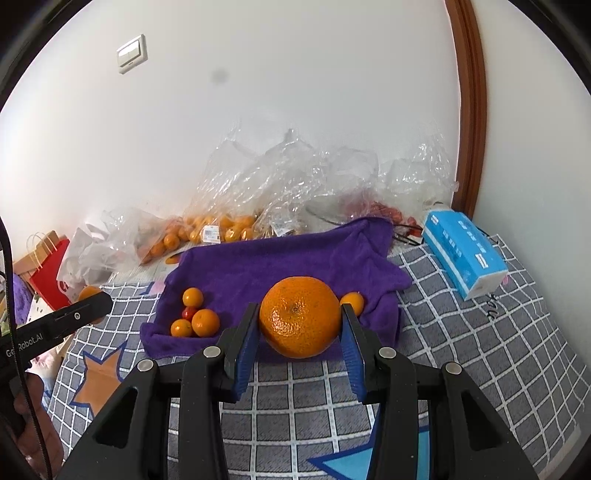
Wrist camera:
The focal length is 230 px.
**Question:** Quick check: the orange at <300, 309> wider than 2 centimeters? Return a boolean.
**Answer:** true

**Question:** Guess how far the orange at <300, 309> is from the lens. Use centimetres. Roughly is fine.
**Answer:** 10 centimeters

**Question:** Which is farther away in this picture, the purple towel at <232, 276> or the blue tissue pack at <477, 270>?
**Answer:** the purple towel

